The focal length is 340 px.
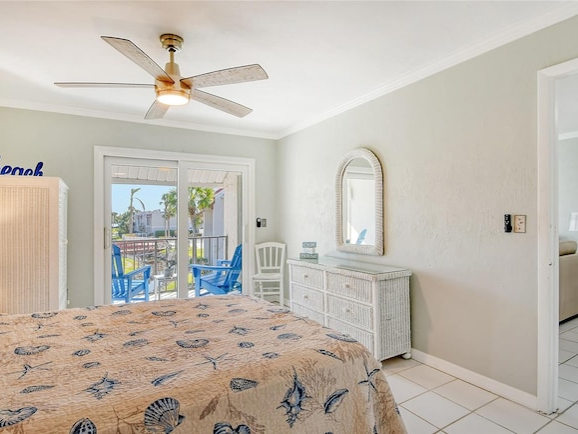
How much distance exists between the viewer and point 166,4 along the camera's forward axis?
1.93 metres

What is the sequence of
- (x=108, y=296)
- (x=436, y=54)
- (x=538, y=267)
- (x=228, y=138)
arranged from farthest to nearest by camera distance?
(x=228, y=138) → (x=108, y=296) → (x=436, y=54) → (x=538, y=267)

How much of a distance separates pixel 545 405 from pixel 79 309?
115 inches

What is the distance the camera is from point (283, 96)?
11.2 feet

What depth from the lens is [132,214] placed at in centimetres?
402

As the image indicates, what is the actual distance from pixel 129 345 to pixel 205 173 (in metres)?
3.20

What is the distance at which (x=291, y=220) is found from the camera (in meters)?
4.65

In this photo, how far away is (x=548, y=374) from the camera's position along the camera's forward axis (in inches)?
83.3

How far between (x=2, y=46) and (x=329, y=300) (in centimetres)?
327

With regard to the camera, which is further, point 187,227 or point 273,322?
point 187,227

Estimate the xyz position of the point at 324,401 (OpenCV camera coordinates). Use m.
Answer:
(0.14, 0.71, 1.31)

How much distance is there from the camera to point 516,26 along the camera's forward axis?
2211 millimetres

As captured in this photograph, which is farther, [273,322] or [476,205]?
[476,205]

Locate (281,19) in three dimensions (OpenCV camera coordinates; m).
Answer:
(-0.05, -1.21, 2.10)

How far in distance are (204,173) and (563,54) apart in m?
3.68

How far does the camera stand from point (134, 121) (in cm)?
396

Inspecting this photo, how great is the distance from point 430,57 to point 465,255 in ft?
5.05

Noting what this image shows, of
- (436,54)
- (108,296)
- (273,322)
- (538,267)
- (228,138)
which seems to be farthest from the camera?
(228,138)

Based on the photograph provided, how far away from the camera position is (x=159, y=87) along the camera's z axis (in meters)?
2.12

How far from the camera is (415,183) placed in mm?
2953

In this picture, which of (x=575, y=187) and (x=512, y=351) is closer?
(x=512, y=351)

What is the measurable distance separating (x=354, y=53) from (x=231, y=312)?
2036 mm

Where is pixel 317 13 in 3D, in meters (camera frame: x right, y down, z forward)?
(0.17, -1.21, 2.04)
